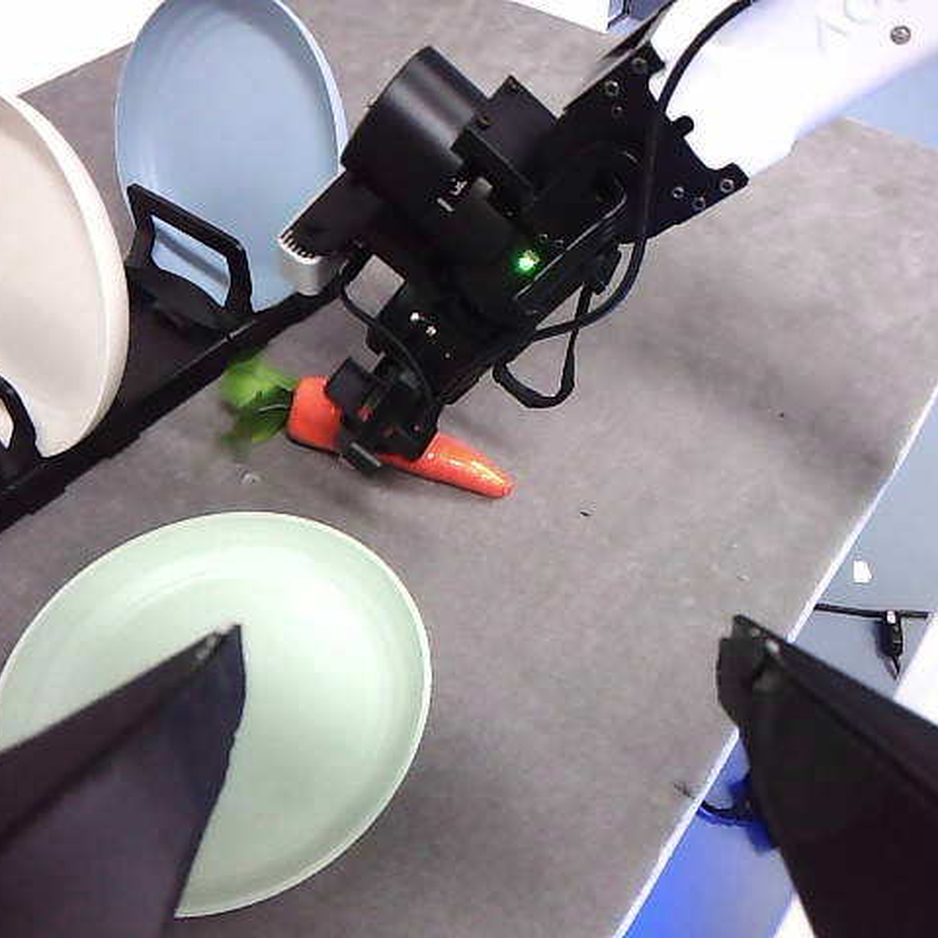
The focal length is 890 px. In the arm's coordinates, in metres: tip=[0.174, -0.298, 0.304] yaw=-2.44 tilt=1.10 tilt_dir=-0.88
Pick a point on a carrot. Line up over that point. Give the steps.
Carrot: pixel (460, 466)
Spot straight below the gripper: below the picture
Offset right in the picture: about -0.008 m
Offset up in the picture: about 0.278 m
Picture right, in the arm's axes = (cos(yaw), sin(yaw)) = (cos(-2.44), sin(-2.44)) = (-0.764, -0.645)
Picture up, in the arm's axes = (-sin(yaw), cos(yaw)) = (0.645, -0.764)
Move = offset right * picture right + offset up * picture up = -0.008 * (-0.764, -0.645) + 0.278 * (0.645, -0.764) = (0.185, -0.207) m
New position = tip + move = (0.174, -0.298) + (0.185, -0.207) = (0.359, -0.505) m
Length of the move = sqrt(0.185^2 + (-0.207)^2) = 0.278 m
Lined up already (within 0.02 m)? 0.278 >= 0.02, so no
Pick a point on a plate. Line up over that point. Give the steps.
Plate: pixel (315, 694)
Spot straight below the gripper: below the picture
Offset right in the picture: about -0.078 m
Offset up in the picture: about 0.145 m
Picture right, in the arm's axes = (cos(yaw), sin(yaw)) = (cos(-2.44), sin(-2.44)) = (-0.764, -0.645)
Picture up, in the arm's axes = (-sin(yaw), cos(yaw)) = (0.645, -0.764)
Move = offset right * picture right + offset up * picture up = -0.078 * (-0.764, -0.645) + 0.145 * (0.645, -0.764) = (0.153, -0.060) m
New position = tip + move = (0.174, -0.298) + (0.153, -0.060) = (0.327, -0.358) m
Length of the move = sqrt(0.153^2 + (-0.060)^2) = 0.164 m
Lined up already (within 0.02 m)? 0.164 >= 0.02, so no
